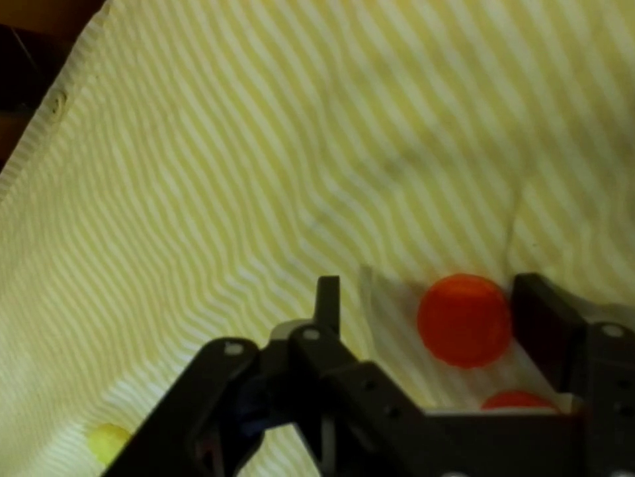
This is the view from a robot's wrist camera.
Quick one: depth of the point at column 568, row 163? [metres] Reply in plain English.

The estimated depth of the point at column 568, row 163 from the camera is 0.132 metres.

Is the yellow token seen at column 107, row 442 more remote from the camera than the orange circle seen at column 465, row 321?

Yes.

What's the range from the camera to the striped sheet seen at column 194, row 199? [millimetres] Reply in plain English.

The distance between the lens and the striped sheet seen at column 194, row 199 is 217 millimetres.

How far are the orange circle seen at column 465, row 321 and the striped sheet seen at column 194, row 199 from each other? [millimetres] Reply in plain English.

A string stretched from the orange circle seen at column 465, row 321 to the striped sheet seen at column 194, row 199 would measure 128 millimetres.

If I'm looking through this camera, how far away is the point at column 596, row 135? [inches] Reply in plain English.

In this image, the depth of the point at column 596, row 135 is roughly 5.0 inches.

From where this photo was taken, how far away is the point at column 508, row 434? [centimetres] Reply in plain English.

The point at column 508, row 434 sits 8.8 centimetres from the camera.

